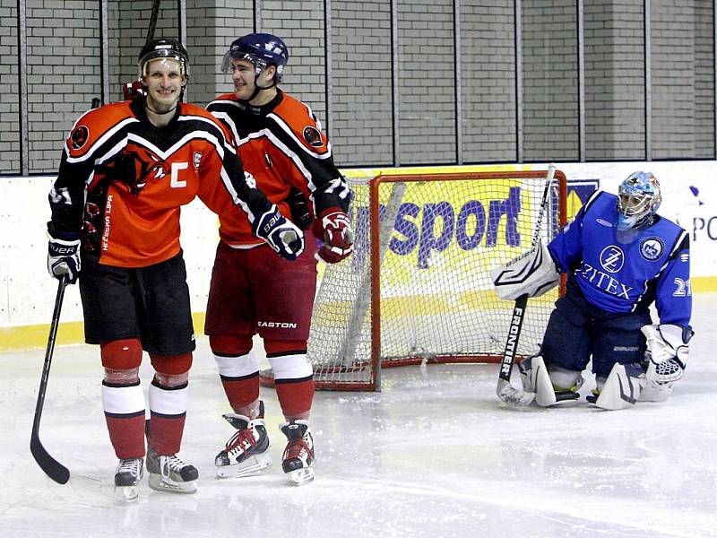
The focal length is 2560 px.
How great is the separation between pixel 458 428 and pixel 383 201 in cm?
398

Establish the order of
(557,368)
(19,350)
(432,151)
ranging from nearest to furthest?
(557,368) → (19,350) → (432,151)

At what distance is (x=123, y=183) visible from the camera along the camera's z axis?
289 inches

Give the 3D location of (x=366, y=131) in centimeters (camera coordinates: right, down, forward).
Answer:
(7, -121, 2253)

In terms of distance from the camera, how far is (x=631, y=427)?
982 cm

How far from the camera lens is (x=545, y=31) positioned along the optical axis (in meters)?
25.0

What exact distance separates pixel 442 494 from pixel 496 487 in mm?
255

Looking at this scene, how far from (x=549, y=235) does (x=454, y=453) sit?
5.41m

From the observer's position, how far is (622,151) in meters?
24.2

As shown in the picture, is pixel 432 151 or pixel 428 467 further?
pixel 432 151

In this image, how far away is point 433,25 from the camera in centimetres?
2378

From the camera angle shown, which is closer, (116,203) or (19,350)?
(116,203)

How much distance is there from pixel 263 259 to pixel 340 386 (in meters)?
3.25

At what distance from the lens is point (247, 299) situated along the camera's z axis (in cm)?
841

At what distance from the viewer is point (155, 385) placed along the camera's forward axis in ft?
25.7

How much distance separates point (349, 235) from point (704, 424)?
2.43 m

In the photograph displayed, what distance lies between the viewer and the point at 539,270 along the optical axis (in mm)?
10820

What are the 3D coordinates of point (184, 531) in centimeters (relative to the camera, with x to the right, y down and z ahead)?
(-48, 72, 700)

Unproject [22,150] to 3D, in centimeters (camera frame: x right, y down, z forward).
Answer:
(-195, -69, 1485)

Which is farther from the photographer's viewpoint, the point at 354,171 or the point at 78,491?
the point at 354,171

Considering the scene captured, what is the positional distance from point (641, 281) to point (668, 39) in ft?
45.1

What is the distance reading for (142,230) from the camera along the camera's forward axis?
292 inches

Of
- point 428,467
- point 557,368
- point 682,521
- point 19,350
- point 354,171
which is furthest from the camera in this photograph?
point 354,171
